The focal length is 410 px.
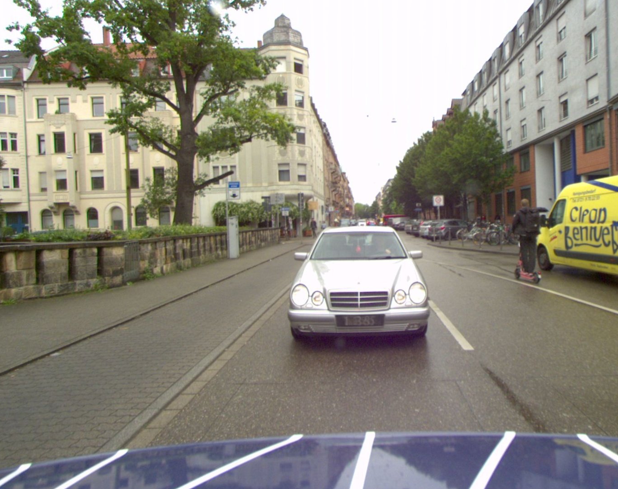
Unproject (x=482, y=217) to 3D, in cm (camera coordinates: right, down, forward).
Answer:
(1894, -290, 4165)

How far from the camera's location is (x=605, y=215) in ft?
26.3

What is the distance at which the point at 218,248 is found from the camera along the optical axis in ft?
56.6

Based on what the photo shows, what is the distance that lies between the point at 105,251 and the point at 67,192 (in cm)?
3830

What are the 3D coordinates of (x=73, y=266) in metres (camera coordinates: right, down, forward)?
(-4.78, 0.43, 9.65)

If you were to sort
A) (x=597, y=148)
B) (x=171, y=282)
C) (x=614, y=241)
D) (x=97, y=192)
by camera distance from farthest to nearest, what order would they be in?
(x=97, y=192) → (x=597, y=148) → (x=171, y=282) → (x=614, y=241)

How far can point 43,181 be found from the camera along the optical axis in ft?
147

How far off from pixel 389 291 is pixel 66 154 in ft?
151

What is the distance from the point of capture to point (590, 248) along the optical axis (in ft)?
28.1

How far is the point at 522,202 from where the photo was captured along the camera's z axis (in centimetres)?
3431

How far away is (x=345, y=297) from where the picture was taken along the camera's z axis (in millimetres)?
4830

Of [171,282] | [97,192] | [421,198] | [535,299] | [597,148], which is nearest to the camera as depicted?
[535,299]

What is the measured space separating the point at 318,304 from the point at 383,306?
2.52 ft

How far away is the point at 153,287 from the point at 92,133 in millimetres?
38411

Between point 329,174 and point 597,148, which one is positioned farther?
point 329,174

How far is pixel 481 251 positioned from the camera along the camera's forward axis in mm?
18399

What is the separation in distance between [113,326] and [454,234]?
23641 mm

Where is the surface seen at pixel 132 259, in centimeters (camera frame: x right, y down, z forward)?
(-435, 36, 1156)

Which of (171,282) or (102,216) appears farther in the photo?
(102,216)

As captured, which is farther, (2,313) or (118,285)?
(118,285)

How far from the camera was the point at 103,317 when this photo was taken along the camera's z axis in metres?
7.96

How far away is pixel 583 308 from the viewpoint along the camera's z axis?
6931 mm

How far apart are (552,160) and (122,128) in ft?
105
